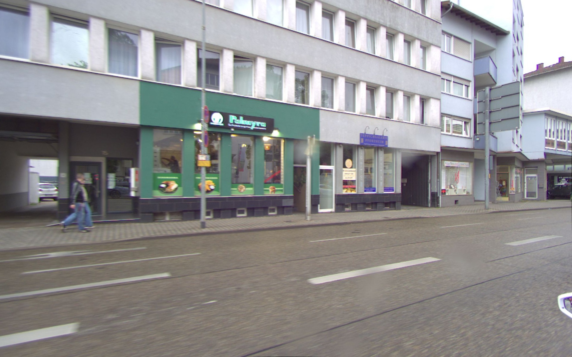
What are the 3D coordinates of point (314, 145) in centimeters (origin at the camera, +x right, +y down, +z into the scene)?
(133, -173, 1478)

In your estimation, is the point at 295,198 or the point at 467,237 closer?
the point at 467,237

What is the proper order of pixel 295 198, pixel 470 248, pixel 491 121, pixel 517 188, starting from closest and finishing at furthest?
pixel 470 248 → pixel 295 198 → pixel 491 121 → pixel 517 188

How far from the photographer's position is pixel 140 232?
896 centimetres

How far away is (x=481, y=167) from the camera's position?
24579 millimetres

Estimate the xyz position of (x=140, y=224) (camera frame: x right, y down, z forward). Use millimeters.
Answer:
(-5111, 1464, 10163)

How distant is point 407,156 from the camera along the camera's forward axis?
21.7m

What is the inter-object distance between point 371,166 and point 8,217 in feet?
55.5

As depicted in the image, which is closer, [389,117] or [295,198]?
[295,198]

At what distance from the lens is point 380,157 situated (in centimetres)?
1717

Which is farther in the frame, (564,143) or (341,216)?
(564,143)

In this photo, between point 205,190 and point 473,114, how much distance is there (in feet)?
72.0

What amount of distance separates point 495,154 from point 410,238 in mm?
23530

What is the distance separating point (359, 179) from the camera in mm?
16415

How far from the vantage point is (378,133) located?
1690 centimetres

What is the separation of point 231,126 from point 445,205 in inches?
619

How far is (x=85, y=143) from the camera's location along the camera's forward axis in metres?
11.6

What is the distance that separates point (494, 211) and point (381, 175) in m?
6.91

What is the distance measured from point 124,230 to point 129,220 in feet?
5.86

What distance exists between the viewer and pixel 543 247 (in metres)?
6.81

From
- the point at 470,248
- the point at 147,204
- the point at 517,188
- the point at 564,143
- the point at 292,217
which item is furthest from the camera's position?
the point at 564,143

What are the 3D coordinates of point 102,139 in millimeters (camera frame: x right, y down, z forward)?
(-7493, -1608, 11823)

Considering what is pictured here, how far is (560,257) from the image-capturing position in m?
5.86
